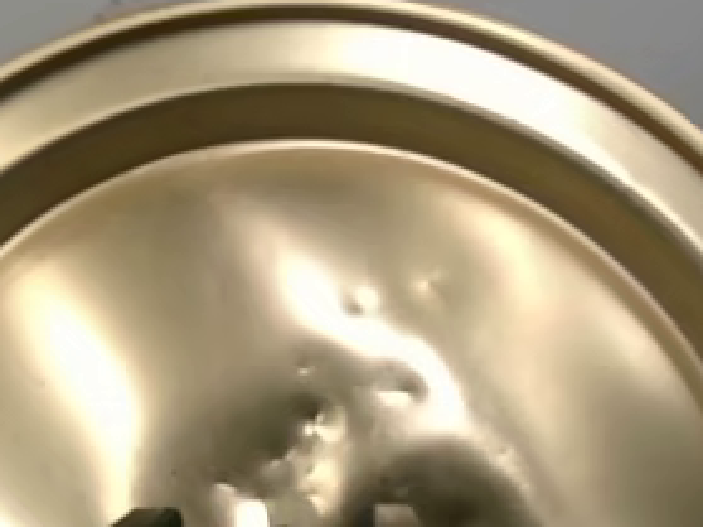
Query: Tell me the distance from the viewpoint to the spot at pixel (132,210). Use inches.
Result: approx. 6.3 inches
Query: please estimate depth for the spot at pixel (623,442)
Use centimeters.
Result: approx. 14.7 centimeters
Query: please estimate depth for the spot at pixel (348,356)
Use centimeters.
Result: approx. 15.2 centimeters
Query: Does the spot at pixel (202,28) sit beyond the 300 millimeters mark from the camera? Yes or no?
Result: no
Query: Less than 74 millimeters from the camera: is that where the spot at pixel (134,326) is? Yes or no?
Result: no
